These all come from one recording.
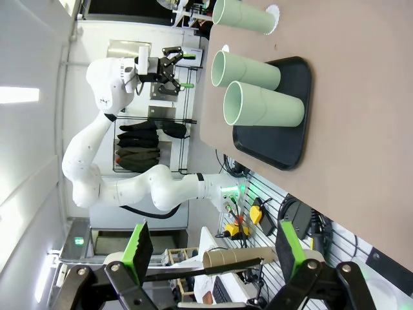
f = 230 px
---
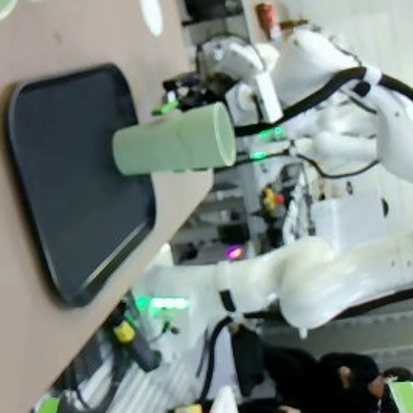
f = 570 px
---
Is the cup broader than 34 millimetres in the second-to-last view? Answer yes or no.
Yes.

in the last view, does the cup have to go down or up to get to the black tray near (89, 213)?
Down.

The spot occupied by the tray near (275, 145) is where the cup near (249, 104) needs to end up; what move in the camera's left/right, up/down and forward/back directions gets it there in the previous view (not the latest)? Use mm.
95 millimetres right, 62 millimetres down, 160 millimetres forward.

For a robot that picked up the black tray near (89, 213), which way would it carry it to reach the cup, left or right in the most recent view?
Right.

